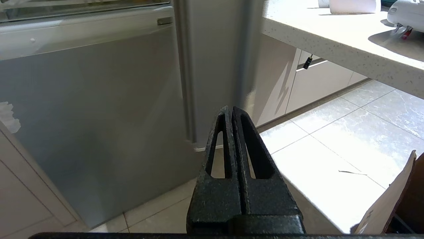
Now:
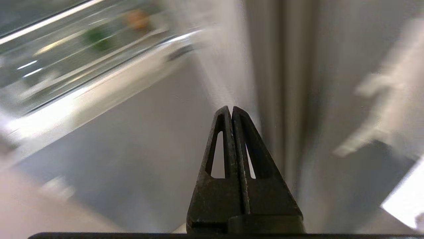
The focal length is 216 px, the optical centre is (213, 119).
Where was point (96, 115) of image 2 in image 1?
[70, 49]
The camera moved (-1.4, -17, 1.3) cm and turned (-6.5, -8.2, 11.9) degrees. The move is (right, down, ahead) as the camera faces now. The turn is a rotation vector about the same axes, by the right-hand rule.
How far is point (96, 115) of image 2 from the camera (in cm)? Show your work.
Same point in image 1: (70, 49)
Lens distortion: small
Without the rotation = (70, 49) rotated by (6.5, 8.2, -11.9) degrees = (94, 55)
Disparity in y = 55 - 115 = -60 px
Pixels from centre = 55 - 119 = -64 px
Depth = (focal length × move down - pixels from centre × move ahead) / disparity = (216 × (-17) - (-64) × 1.3) / (-60) = (-3672 - (-83.2)) / (-60) = -3588.8 / (-60) = 59.8 cm
